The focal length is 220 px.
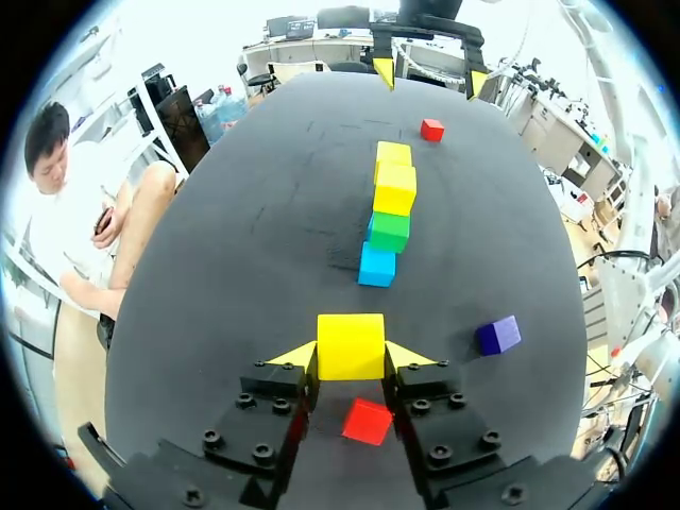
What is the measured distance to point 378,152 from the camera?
0.178 m

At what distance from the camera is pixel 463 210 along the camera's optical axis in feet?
0.872

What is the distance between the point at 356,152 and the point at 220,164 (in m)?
0.227

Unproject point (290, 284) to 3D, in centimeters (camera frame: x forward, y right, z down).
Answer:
(21.5, -5.9, 2.4)

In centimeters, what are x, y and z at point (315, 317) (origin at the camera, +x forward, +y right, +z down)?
(20.1, -3.3, 5.3)

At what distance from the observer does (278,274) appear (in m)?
0.219

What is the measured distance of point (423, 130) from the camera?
1.109 ft

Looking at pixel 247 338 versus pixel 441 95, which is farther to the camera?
pixel 441 95

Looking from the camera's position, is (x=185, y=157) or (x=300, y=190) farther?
(x=185, y=157)

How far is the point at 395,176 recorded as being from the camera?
162mm

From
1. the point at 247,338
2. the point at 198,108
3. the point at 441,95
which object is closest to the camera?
the point at 247,338

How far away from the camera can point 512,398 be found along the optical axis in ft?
0.512

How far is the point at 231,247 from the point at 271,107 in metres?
0.376

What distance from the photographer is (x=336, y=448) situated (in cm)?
14.4

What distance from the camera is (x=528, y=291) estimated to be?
0.701ft

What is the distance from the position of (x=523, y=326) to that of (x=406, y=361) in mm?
213

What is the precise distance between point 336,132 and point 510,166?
342mm

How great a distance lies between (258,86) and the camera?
75.72 inches

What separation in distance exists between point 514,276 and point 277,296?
275mm

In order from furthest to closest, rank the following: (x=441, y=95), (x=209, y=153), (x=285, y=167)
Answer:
(x=441, y=95) > (x=209, y=153) > (x=285, y=167)

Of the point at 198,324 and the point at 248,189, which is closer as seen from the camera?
the point at 198,324

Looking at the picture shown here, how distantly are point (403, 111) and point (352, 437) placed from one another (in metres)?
0.536

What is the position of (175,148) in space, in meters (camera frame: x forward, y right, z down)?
(1.079, -1.245, -0.796)
